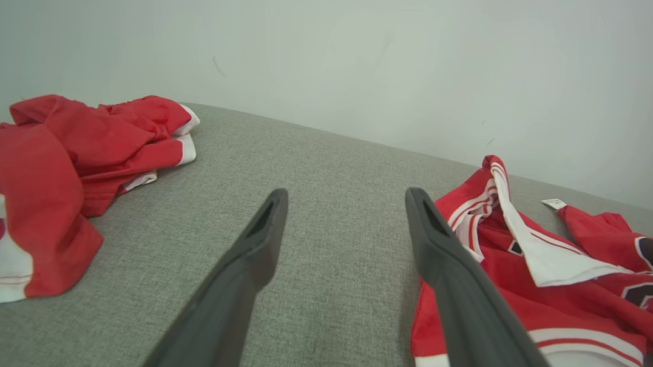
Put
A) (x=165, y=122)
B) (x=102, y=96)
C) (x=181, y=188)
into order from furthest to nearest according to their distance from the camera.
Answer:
(x=102, y=96), (x=165, y=122), (x=181, y=188)

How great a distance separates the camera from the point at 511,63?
1.617 feet

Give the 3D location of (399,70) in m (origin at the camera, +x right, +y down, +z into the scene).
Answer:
(0.131, -0.205, 0.521)

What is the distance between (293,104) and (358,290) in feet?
1.47

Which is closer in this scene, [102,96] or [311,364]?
[311,364]

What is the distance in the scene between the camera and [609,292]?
193mm

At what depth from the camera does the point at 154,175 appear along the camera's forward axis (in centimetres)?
25.4

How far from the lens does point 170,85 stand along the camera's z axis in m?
0.58

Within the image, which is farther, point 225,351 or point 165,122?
point 165,122

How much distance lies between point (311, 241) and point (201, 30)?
486 millimetres

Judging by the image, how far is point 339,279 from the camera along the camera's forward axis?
0.20 metres

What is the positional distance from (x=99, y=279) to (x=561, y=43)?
67.6cm

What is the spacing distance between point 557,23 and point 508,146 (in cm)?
22.7

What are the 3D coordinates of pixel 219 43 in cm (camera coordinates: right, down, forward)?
(-19.4, -25.4, 53.3)

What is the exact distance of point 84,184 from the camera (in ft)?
0.71

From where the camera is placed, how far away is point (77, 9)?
52.9cm

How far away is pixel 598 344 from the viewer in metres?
0.16

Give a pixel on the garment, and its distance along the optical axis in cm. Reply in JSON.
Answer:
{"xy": [561, 297], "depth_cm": 19.7}
